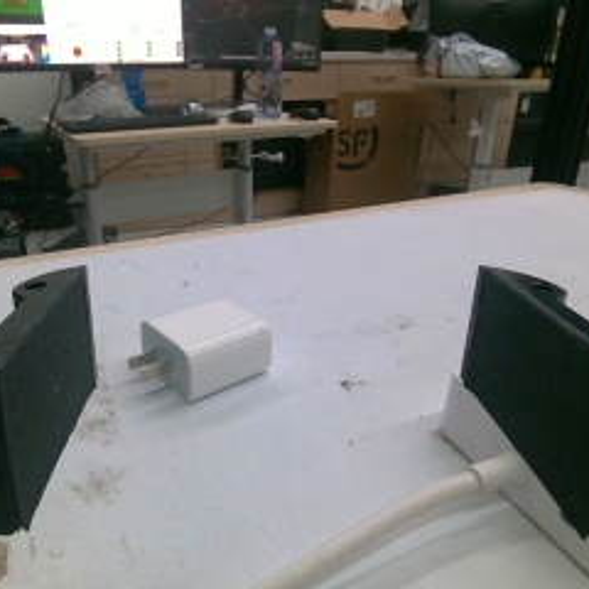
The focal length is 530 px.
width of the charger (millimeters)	43
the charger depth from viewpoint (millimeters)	246
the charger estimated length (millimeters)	66
